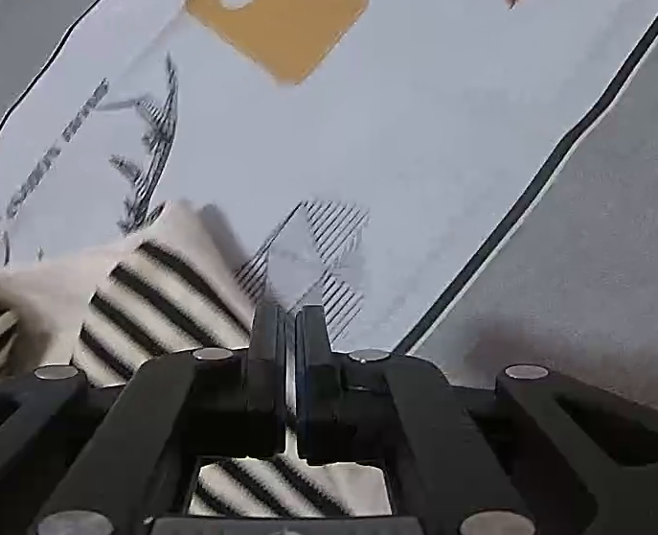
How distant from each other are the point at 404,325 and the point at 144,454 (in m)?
0.199

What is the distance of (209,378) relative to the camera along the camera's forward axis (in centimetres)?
10.0

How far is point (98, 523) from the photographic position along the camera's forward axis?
0.060 meters

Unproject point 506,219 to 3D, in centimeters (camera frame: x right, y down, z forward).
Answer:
(6.5, -1.7, 25.8)

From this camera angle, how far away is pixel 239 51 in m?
0.355

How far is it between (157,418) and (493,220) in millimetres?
199

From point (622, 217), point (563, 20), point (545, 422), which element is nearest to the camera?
point (545, 422)

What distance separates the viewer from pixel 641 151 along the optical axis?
0.239 metres

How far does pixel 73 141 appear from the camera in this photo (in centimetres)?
40.1

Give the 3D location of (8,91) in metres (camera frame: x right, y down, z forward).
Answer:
(-0.228, -0.120, 0.461)

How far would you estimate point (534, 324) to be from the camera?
0.242 meters

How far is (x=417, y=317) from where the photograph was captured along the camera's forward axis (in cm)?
26.5

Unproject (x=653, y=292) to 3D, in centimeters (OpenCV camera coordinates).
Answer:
(10.8, 1.1, 22.3)

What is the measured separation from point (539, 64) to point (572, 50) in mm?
15

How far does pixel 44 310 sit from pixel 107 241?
54 millimetres

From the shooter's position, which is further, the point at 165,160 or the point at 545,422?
the point at 165,160

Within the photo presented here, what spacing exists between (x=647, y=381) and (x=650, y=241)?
0.048 m

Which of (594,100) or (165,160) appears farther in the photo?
(165,160)

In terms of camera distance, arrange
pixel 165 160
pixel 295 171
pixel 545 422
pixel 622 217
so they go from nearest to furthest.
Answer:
pixel 545 422
pixel 622 217
pixel 295 171
pixel 165 160

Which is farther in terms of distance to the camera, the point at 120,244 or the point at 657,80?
the point at 120,244

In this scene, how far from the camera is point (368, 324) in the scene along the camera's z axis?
27.4 cm

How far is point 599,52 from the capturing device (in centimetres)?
25.7

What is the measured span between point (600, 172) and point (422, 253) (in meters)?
0.073
